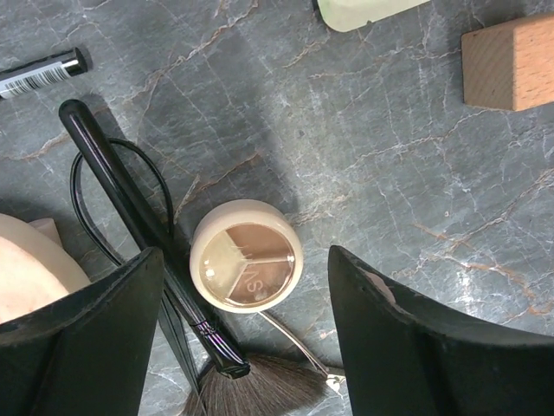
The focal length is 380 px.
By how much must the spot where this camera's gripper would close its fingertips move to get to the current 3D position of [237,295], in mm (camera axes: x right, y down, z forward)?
(-4, 20, 15)

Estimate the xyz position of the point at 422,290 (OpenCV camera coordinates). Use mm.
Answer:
(76, 44, 202)

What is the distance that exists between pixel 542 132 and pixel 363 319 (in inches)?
5.64

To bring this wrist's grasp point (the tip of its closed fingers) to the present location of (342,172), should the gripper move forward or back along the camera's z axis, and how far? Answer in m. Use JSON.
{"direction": "forward", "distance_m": 0.023}

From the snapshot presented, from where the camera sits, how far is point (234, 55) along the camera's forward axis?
0.482 feet

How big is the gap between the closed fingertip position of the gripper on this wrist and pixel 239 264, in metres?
0.012

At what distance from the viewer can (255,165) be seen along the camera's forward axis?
16.4 cm

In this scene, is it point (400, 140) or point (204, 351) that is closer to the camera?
point (400, 140)

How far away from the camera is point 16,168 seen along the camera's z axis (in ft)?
0.478

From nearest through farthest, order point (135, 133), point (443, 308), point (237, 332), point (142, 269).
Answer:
point (443, 308) → point (142, 269) → point (135, 133) → point (237, 332)

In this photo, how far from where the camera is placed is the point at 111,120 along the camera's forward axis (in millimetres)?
146

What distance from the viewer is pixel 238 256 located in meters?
0.158

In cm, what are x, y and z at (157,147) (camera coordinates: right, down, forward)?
(-5.0, -2.5, 15.3)

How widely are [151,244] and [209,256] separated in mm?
25

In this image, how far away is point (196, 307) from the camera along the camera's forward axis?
0.168 meters

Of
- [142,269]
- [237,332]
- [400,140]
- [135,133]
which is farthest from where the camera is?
[237,332]

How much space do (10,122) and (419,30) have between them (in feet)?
0.553

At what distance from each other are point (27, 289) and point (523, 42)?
0.665 ft

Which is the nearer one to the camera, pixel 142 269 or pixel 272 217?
pixel 142 269

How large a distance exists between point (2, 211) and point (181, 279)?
0.082 metres

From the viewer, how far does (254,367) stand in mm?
190

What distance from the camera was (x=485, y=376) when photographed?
0.174 feet

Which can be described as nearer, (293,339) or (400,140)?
(400,140)

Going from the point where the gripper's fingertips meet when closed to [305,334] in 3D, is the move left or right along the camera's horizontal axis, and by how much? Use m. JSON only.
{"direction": "right", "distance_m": 0.028}

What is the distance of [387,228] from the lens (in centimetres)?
18.6

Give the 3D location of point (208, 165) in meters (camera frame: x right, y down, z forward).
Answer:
(-0.030, -0.018, 0.160)

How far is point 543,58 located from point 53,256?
0.194 metres
